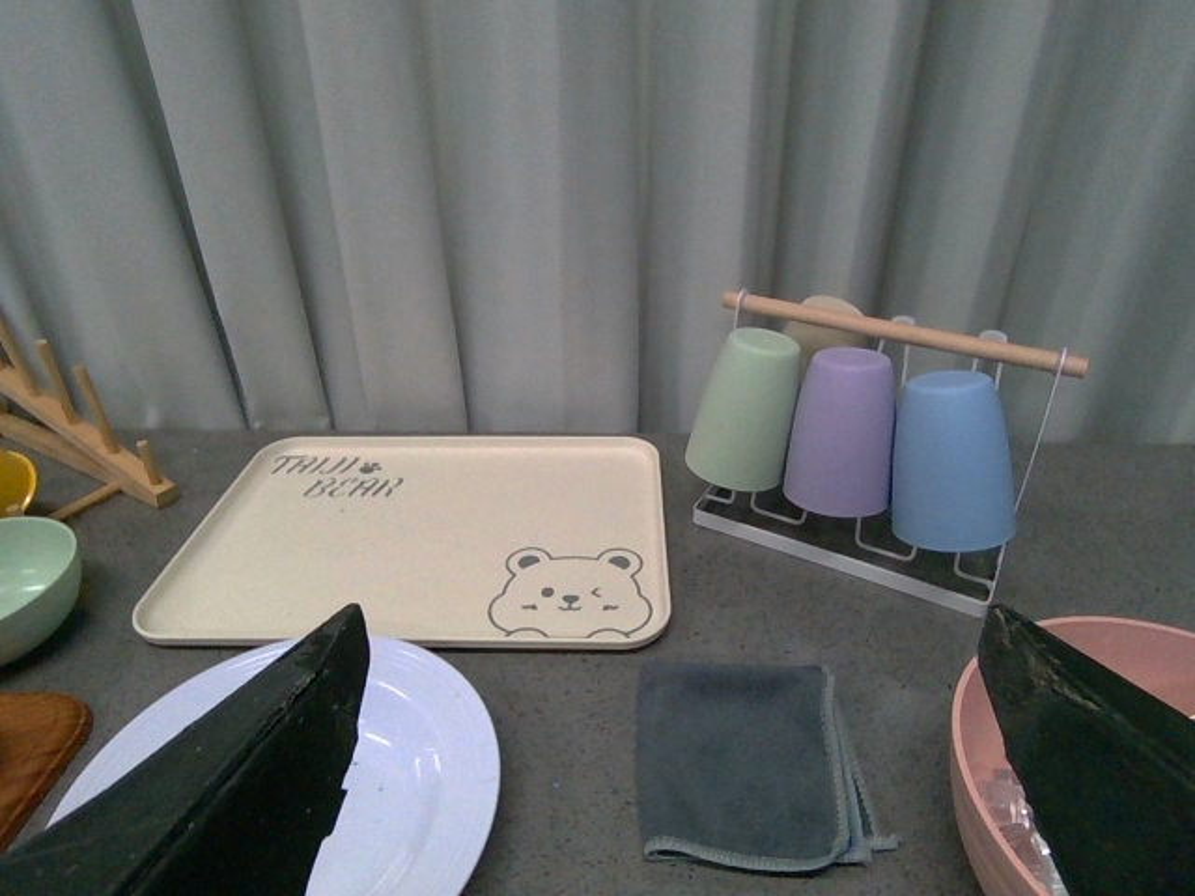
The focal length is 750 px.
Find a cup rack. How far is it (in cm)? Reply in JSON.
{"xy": [906, 331], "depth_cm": 52.7}
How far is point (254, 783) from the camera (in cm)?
7.2
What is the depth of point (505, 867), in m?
0.370
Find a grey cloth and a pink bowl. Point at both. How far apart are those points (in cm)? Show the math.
Grey cloth: pixel (745, 766), depth ~ 41.0 cm
Pink bowl: pixel (1143, 658), depth ~ 38.1 cm
Gap across the image ~ 21.1 cm
Depth gap = 41.0 - 38.1 = 2.9 cm
Straight-line distance = sqrt(gap across the image**2 + depth gap**2) = sqrt(21.1**2 + 2.9**2) = 21.3 cm
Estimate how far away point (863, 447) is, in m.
0.509
